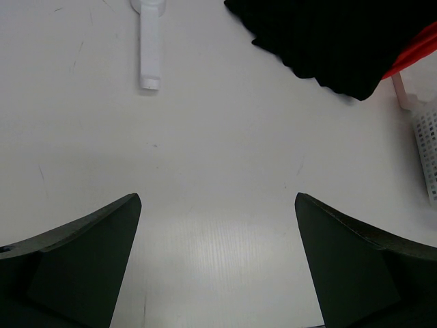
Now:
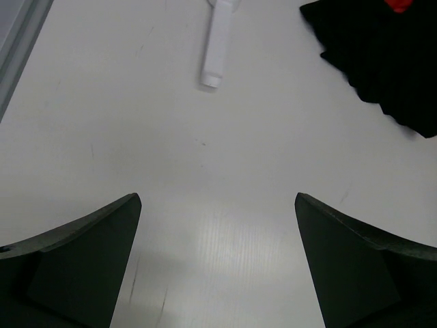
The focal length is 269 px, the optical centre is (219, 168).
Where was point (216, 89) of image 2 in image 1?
[157, 91]
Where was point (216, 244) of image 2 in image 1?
[186, 240]
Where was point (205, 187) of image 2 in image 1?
[165, 187]
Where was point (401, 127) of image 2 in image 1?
[339, 95]
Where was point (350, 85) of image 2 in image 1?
[285, 65]
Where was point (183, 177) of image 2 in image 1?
[141, 181]
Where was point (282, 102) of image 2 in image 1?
[224, 92]
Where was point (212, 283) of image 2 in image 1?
[190, 277]
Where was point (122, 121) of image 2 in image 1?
[68, 140]
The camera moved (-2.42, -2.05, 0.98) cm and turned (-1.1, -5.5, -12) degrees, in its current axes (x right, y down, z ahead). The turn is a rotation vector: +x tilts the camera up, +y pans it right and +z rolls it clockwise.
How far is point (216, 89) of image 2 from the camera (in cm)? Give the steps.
In image 1: (157, 91)
Lens distortion: small
With the camera's turn undone = (157, 91) rotated by (1.1, 5.5, 12) degrees = (201, 78)
Parallax in x = 201 - 216 = -15 px
Pixels from centre = 201 - 219 = -18 px
Depth = (focal length * move right - pixels from centre * move ahead) / parallax = (269 * (-2.42) - (-18) * 0.98) / (-15) = (-650.98 - (-17.64)) / (-15) = -633.34 / (-15) = 42.2 cm
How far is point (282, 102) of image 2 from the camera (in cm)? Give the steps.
In image 1: (224, 92)
Lens distortion: small
With the camera's turn undone = (224, 92) rotated by (1.1, 5.5, 12) degrees = (266, 91)
Parallax in x = 266 - 282 = -16 px
Pixels from centre = 266 - 219 = 47 px
Depth = (focal length * move right - pixels from centre * move ahead) / parallax = (269 * (-2.42) - 47 * 0.98) / (-16) = (-650.98 - 46.06) / (-16) = -697.04 / (-16) = 43.6 cm
